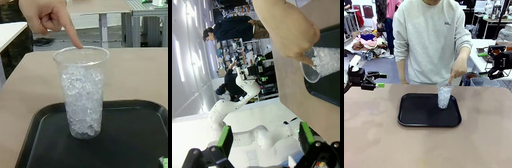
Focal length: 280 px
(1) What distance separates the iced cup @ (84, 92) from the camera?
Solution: 44.5cm
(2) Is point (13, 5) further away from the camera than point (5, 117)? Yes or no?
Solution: yes
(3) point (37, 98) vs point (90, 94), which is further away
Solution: point (37, 98)
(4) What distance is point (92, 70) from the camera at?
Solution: 43.1cm
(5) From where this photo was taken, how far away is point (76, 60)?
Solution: 46.5cm
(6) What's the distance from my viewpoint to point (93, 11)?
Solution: 245.0cm
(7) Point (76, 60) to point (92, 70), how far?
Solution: 4.7cm
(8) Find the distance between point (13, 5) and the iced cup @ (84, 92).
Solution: 204.0cm
